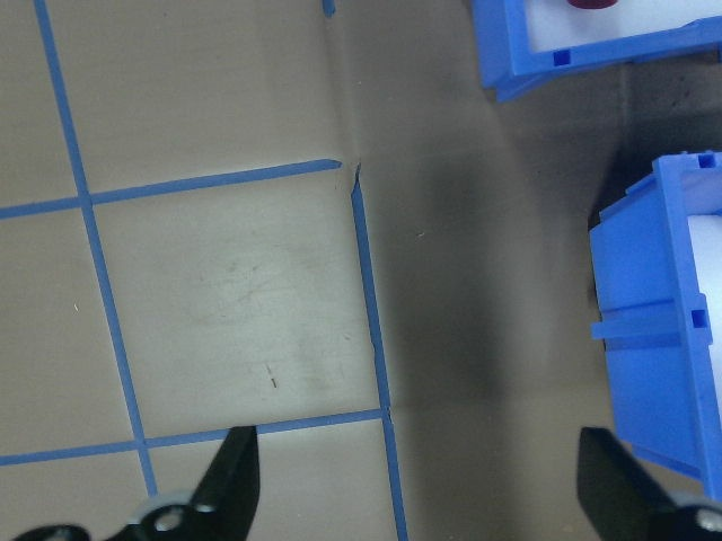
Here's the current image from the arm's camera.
Looking at this photo, what's the depth of the surface at [439, 69], in centimetres? Answer in JSON.
Answer: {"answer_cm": 43.9}
Please tell me the depth of the surface at [582, 47] as seen from the camera. Report lengths in centimetres. Answer in JSON.
Answer: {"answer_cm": 33.4}
depth from camera for the surface at [510, 52]
Report lengths in centimetres. Answer in JSON.
Answer: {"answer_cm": 35.4}
Say the depth of the surface at [554, 177]. Report lengths in centimetres. Answer in JSON.
Answer: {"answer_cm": 45.3}
depth from camera for the surface at [413, 340]
Report lengths in centimetres. Answer in JSON.
Answer: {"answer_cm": 48.0}
If you stretched a string from the surface at [27, 468] straight to the surface at [554, 177], how long would it be, in centimetres? Answer in JSON.
Answer: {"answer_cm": 56.8}
Tell me how far it is between the surface at [510, 52] and the surface at [582, 47]. Report lengths in centimetres. Answer in JSON.
Answer: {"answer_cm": 4.6}
How far into the scene is the surface at [27, 468], counting from the camera, in centimetres? Answer in JSON.
Answer: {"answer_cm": 50.8}
